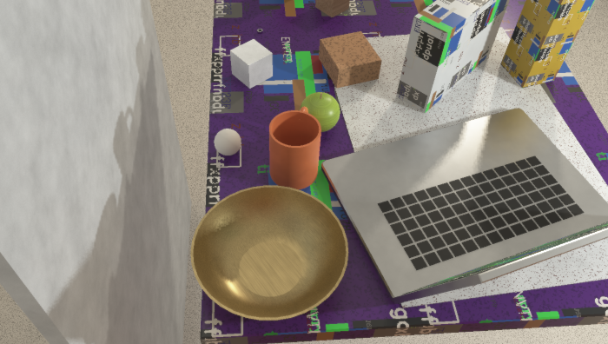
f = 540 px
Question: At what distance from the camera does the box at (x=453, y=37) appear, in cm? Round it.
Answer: 80

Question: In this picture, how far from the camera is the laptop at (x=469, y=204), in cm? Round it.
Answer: 75

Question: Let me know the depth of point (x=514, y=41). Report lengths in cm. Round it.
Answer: 93

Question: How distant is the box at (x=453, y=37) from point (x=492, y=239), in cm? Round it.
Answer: 30

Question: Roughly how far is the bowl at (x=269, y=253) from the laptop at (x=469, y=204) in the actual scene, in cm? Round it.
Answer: 29

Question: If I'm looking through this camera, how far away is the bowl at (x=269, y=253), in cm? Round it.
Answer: 70

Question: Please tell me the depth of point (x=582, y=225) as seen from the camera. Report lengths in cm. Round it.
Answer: 74

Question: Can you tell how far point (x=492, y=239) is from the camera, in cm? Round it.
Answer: 72

